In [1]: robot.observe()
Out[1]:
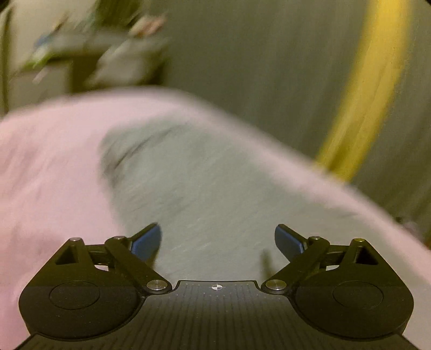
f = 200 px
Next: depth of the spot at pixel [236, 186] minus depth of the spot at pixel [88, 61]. -65 cm
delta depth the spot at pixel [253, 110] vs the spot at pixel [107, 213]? 90 cm
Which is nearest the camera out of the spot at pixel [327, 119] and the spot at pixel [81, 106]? The spot at pixel [81, 106]
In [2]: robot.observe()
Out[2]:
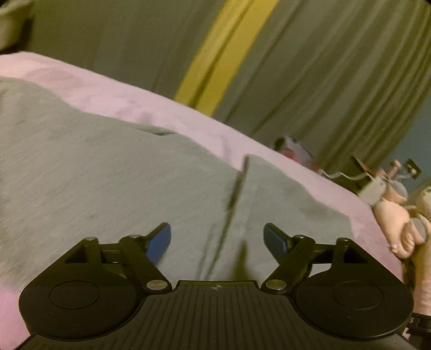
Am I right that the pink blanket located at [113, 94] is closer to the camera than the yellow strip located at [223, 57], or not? Yes
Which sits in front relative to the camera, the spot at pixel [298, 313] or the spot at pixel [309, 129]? The spot at pixel [298, 313]
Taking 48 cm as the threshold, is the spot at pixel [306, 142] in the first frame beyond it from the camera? Yes
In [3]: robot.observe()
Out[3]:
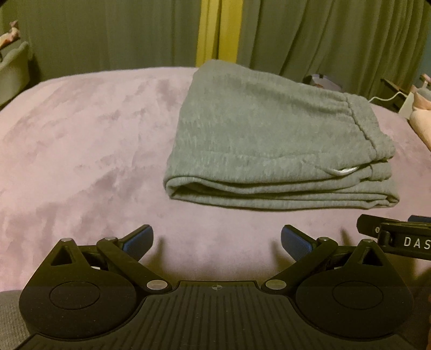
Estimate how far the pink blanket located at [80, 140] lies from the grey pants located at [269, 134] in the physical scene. 26 cm
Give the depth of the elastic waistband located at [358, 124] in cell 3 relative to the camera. 23 cm
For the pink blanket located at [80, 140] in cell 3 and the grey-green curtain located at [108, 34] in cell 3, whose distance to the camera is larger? The grey-green curtain
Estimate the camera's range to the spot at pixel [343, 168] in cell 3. 19 cm
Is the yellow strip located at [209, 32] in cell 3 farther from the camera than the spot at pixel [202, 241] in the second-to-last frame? Yes
